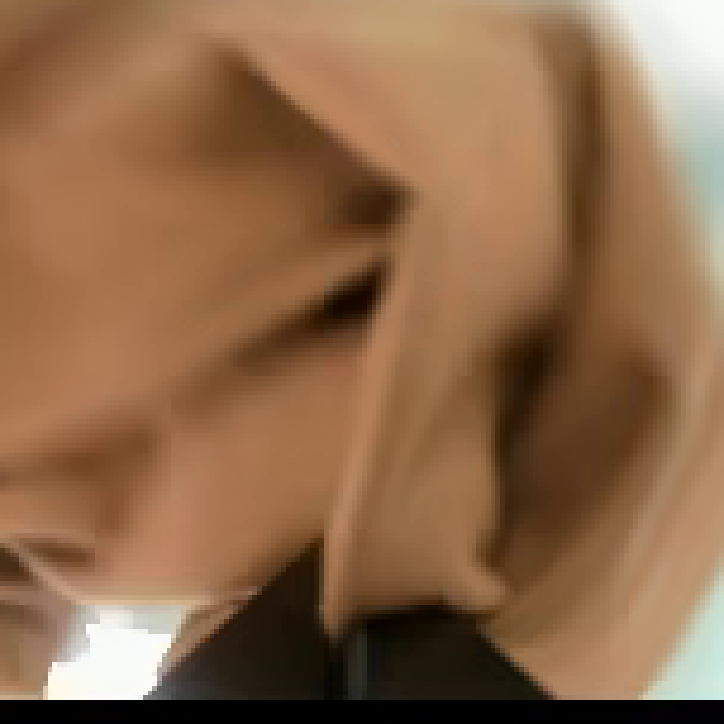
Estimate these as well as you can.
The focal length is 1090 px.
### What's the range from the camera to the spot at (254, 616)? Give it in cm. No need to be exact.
15

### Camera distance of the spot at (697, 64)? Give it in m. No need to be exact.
0.19

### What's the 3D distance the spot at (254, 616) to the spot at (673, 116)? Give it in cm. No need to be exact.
11

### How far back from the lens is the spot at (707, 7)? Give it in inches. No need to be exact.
7

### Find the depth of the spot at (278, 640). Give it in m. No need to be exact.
0.15

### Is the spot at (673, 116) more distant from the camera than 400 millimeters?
no

